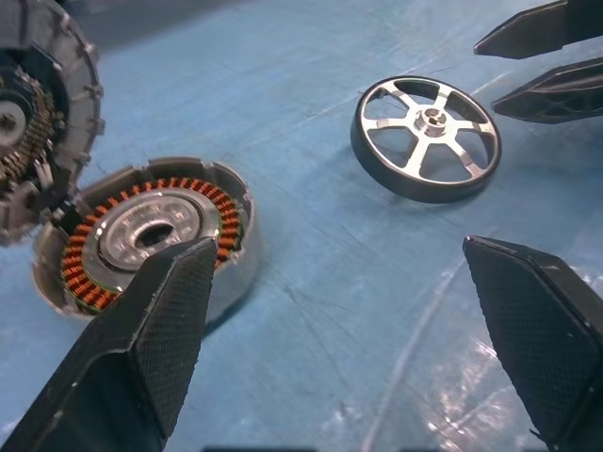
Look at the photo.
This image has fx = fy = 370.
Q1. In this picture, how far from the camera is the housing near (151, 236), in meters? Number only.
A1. 0.165

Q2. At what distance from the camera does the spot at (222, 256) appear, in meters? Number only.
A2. 0.156

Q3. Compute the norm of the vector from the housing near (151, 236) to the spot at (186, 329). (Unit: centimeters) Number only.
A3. 9.7

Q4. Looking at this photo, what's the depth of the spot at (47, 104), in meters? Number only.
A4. 0.135

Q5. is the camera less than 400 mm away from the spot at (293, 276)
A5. Yes.

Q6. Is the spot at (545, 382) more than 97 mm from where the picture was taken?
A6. No.

